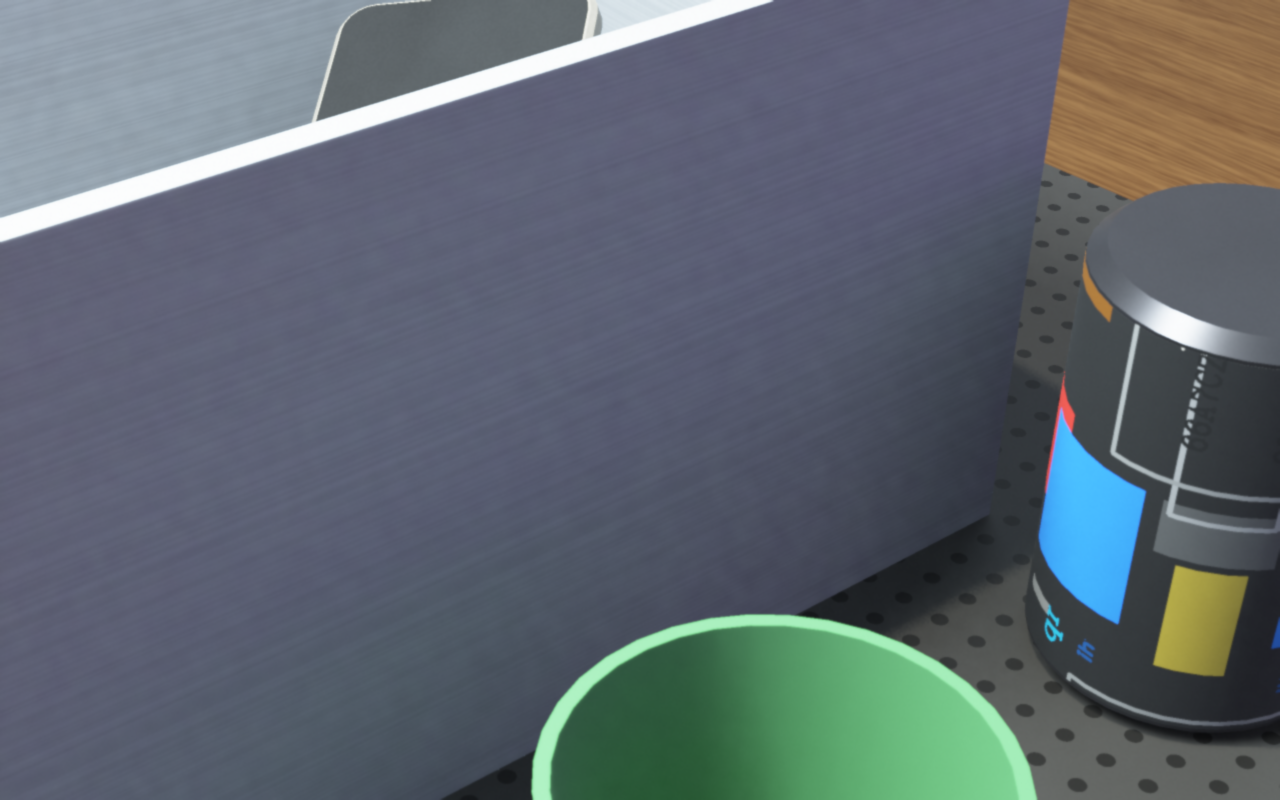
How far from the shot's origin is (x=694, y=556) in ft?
1.575

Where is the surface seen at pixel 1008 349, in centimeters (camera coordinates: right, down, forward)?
(9.3, -1.3, 52.2)

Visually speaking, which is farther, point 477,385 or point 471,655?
point 471,655

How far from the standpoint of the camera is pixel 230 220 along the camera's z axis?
0.352m

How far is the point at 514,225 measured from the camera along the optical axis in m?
0.395

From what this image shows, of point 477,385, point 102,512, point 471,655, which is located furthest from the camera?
point 471,655

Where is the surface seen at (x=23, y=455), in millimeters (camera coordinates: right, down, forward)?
(-103, 9, 348)

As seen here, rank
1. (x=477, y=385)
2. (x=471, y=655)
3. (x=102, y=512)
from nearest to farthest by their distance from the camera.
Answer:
(x=102, y=512) < (x=477, y=385) < (x=471, y=655)

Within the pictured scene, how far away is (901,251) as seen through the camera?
1.558 feet

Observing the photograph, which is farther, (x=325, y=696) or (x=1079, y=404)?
(x=1079, y=404)

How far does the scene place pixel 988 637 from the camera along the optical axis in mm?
513

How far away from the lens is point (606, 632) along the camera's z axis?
0.473 metres

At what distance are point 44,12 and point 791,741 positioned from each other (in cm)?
27.4

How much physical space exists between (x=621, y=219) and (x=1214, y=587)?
0.518 feet

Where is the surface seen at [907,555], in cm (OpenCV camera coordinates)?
(6.9, 4.0, 53.8)

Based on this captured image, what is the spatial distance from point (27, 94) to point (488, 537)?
195 millimetres

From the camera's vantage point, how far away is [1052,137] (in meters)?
2.046

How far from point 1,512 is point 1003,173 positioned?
246 millimetres

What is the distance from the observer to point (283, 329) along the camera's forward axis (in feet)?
1.217

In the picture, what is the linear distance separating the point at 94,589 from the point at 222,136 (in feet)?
0.770

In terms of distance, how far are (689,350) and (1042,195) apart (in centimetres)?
28.9

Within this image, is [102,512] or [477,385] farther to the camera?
[477,385]

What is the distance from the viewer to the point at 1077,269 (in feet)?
2.164
